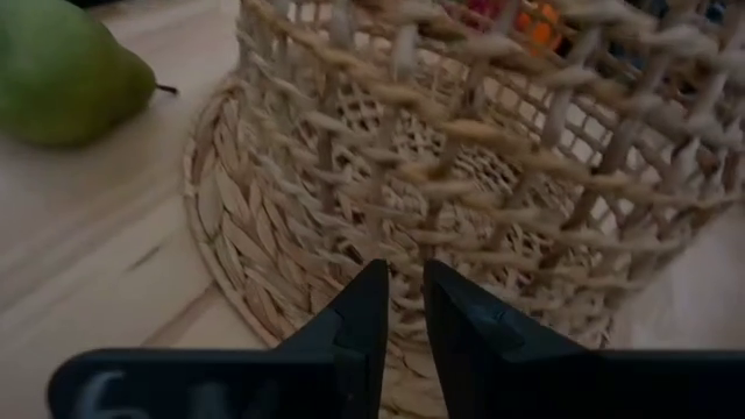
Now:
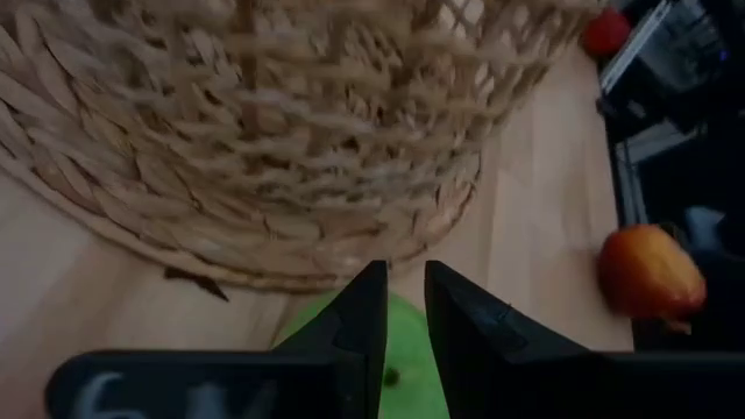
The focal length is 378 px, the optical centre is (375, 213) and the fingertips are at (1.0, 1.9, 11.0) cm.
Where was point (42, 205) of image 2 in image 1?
[244, 327]
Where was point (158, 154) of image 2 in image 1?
[326, 291]
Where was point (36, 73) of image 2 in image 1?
[255, 225]
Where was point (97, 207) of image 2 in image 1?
[280, 335]
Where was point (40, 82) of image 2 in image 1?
[256, 232]
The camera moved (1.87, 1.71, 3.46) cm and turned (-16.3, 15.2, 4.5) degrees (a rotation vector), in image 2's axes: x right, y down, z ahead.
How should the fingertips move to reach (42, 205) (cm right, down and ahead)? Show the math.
Same point in image 1: (244, 327)
Lens distortion: small
Corrected for the turn = (244, 327) rotated by (16.3, -15.2, -4.5) degrees = (134, 238)
Parallax in x = 134 − 42 = 92 px
Pixels from centre = 134 − 375 = -241 px
Depth = (focal length × move right − pixels from centre × move ahead) / parallax = (378 × 1.87 − (-241) × 3.46) / 92 = (706.86 − (-833.86)) / 92 = 1540.72 / 92 = 16.7 cm
Right of the camera ≈ -14.9 cm
Down from the camera ≈ -0.3 cm
Offset = (right, down, depth) − fingertips = (-14.9, -0.3, 16.7) − (1.0, 1.9, 11.0) = (-15.9, -2.2, 5.7) cm
Would closing now pinch that exact spot? no
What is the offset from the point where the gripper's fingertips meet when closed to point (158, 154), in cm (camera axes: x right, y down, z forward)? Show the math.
Same point in image 1: (326, 291)
Lens distortion: small
Corrected for the turn = (326, 291) rotated by (16.3, -15.2, -4.5) degrees = (222, 191)
Parallax in x = 222 − 158 = 64 px
Pixels from centre = 222 − 375 = -153 px
Depth = (focal length × move right − pixels from centre × move ahead) / parallax = (378 × 1.87 − (-153) × 3.46) / 64 = (706.86 − (-529.38)) / 64 = 1236.24 / 64 = 19.3 cm
Right of the camera = (x − centre x) × depth / focal length = (158 − 375) × 19.3 / 378 = -11.1 cm
Down from the camera = (y − centre y) × depth / focal length = (154 − 213) × 19.3 / 378 = -3.0 cm
Offset = (right, down, depth) − fingertips = (-11.1, -3.0, 19.3) − (1.0, 1.9, 11.0) = (-12.1, -4.9, 8.3) cm
Would closing now pinch that exact spot? no
